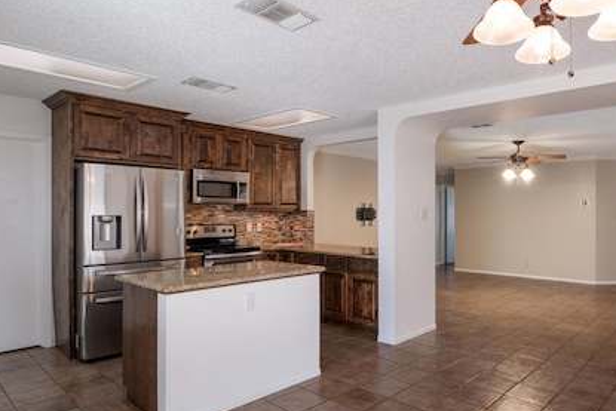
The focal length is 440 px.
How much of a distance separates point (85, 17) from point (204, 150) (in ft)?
9.41

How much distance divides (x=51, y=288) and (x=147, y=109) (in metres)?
2.04

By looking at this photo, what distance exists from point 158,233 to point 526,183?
23.1ft

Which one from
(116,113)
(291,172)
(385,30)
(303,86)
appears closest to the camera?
(385,30)

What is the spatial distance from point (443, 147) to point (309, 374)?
14.6 ft

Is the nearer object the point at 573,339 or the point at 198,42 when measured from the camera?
the point at 198,42

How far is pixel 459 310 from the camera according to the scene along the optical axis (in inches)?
224

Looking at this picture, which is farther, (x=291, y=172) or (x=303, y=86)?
(x=291, y=172)

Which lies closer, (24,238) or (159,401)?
(159,401)

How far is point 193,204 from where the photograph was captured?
5.41m

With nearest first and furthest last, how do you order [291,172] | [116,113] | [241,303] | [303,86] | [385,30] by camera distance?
1. [385,30]
2. [241,303]
3. [303,86]
4. [116,113]
5. [291,172]

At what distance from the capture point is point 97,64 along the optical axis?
348cm

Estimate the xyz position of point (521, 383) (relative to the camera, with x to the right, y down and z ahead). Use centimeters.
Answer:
(169, 141, 321)

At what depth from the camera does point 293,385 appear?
3.43 meters

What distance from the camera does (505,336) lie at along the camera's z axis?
4.46m

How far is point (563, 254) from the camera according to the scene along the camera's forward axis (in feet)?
25.7

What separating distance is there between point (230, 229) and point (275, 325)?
2721 millimetres

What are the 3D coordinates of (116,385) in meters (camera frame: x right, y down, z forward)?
(-1.47, 1.41, 3.67)

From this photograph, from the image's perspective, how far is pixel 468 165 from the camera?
8895 millimetres

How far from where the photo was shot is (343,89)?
12.6ft

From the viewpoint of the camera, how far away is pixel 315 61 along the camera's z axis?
3177 millimetres

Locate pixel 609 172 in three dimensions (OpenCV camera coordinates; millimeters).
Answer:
(5670, -621, 7456)

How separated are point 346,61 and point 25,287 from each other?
3.86 metres
